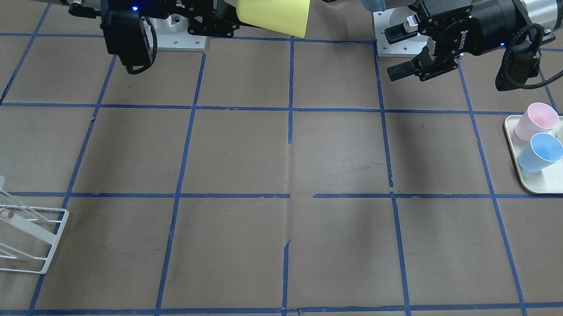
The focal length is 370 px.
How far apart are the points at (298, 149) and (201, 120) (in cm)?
25.9
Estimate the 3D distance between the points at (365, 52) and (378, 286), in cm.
64.1
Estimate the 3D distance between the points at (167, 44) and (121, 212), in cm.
48.4
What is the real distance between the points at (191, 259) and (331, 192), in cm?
33.2
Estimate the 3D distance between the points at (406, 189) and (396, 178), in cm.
3.5
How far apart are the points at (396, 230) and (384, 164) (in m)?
0.16
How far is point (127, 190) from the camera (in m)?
0.84
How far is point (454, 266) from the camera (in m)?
0.79
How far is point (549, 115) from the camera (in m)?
0.91
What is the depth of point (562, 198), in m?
0.88
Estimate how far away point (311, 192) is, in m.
0.86
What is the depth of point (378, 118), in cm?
96.8
